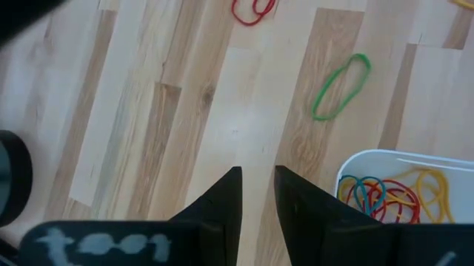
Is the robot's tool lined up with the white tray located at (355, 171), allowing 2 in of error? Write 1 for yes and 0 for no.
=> 0
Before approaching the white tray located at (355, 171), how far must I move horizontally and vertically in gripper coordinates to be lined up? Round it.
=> Go 10 cm to the right and 5 cm down.
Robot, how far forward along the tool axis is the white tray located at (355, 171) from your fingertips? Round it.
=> It's 11 cm.
